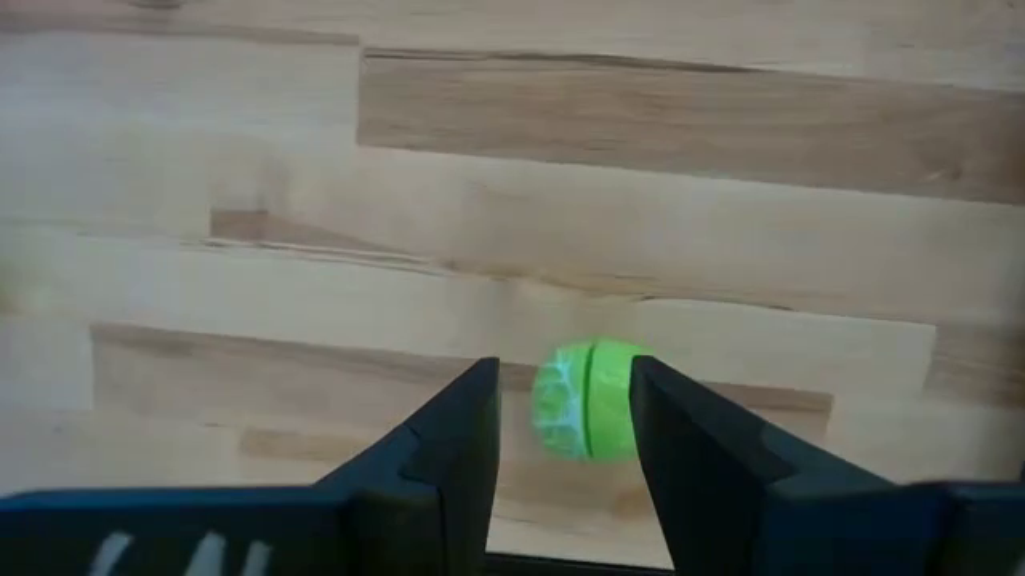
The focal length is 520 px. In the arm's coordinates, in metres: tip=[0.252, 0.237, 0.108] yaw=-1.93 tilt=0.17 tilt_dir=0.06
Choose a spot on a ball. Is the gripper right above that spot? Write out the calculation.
Ball: at (582, 421)
Going straight down, the gripper lands at: (567, 277)
Offset right in the picture ≈ 0.006 m
Offset up in the picture ≈ -0.048 m
Picture right, in the arm's axes = (cos(yaw), sin(yaw)) = (cos(-1.93), sin(-1.93)) = (-0.352, -0.936)
Picture up, in the arm's axes = (-sin(yaw), cos(yaw)) = (0.936, -0.352)
Move = offset right · picture right + offset up · picture up = 0.006 · (-0.352, -0.936) + (-0.048) · (0.936, -0.352) = (-0.047, 0.011) m
New position = tip + move = (0.252, 0.237) + (-0.047, 0.011) = (0.205, 0.248) m
Length of the move = √((-0.047)² + 0.011²) = 0.048 m
Lined up (within 0.02 m)? 0.048 ≥ 0.02, so no
